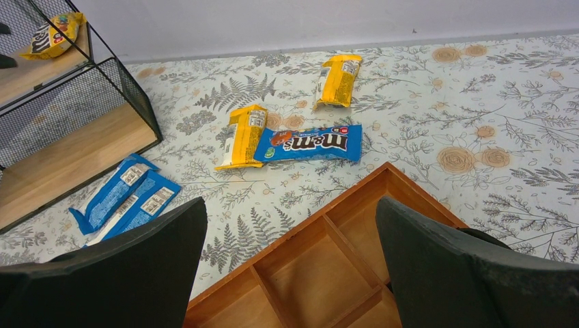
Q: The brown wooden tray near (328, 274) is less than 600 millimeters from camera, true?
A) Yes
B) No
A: A) Yes
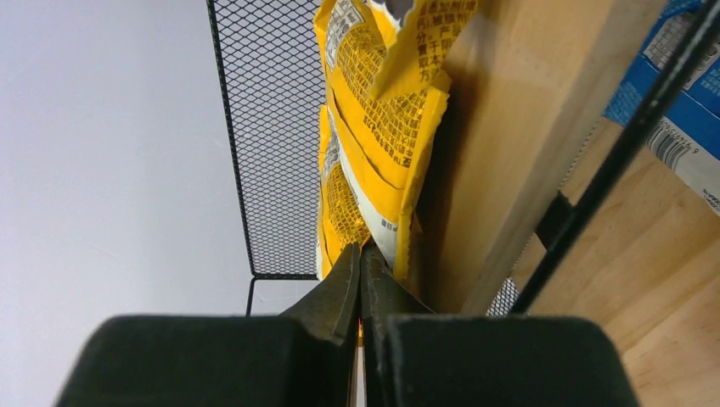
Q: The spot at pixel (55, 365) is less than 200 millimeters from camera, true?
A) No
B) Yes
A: A) No
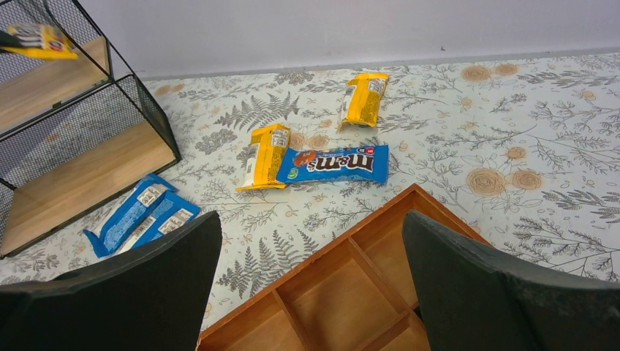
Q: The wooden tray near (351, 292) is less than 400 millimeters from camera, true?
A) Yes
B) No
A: A) Yes
